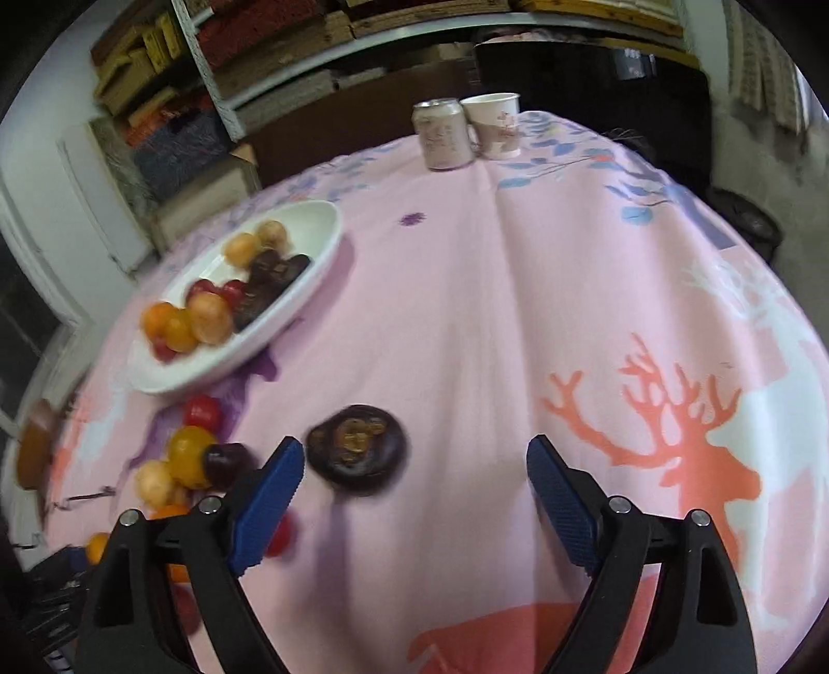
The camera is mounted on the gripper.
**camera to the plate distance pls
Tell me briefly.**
Close to 196 millimeters.

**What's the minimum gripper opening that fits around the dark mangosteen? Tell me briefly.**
Close to 41 millimeters.

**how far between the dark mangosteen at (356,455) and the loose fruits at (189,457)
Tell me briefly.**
Somewhere around 104 millimeters.

